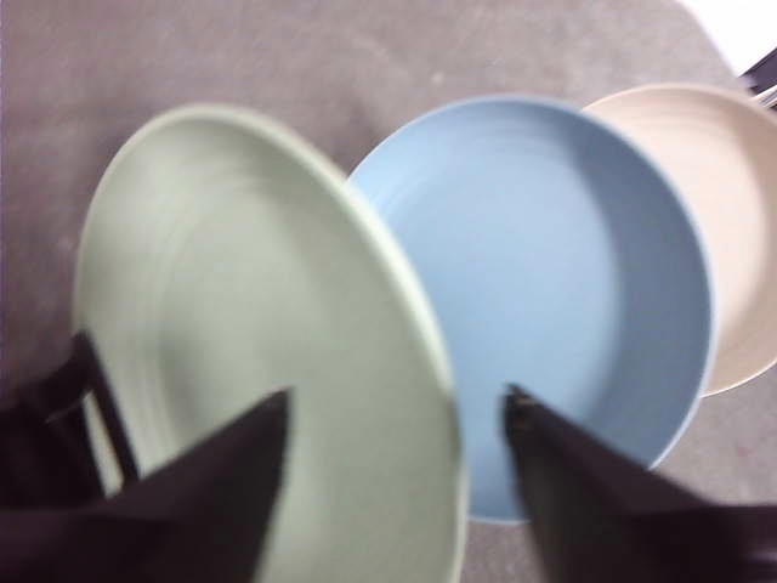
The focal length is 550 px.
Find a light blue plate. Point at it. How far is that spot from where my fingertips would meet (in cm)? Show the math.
Where the fingertips would meet: pixel (397, 403), depth ≈ 13.3 cm
Light blue plate: pixel (549, 242), depth ≈ 26.3 cm
Forward = object depth − fingertip depth = 26.3 − 13.3 = 13.0 cm
Right of the fingertips ≈ 7.2 cm
Down from the fingertips ≈ -5.1 cm
Straight-line distance = √(forward² + right² + down²) = √(13.0² + 7.2² + (-5.1)²) = 15.7 cm
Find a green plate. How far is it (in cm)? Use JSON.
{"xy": [238, 278], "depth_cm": 19.4}
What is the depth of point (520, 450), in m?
0.118
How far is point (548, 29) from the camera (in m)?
0.594
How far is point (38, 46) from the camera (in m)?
0.336
